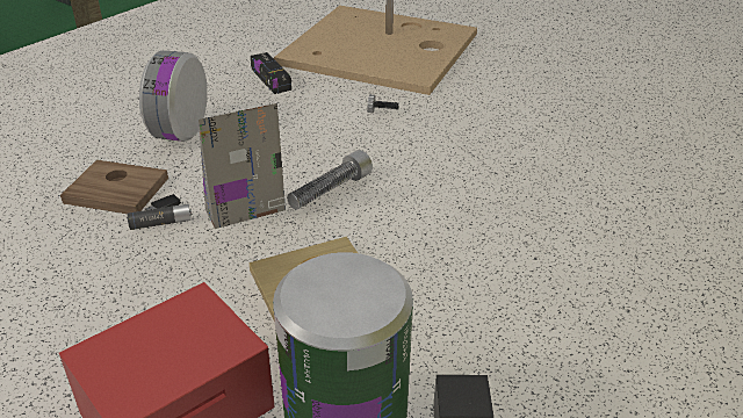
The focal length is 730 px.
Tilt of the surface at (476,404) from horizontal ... 0°
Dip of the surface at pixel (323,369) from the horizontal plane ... 90°
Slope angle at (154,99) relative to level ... 67°
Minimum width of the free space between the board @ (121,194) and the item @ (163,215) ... 0.010 m
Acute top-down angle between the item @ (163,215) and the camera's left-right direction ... 16°
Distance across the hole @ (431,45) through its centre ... 0.031 m
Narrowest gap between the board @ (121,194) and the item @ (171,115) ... 0.040 m
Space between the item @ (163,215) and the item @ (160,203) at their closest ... 0.007 m
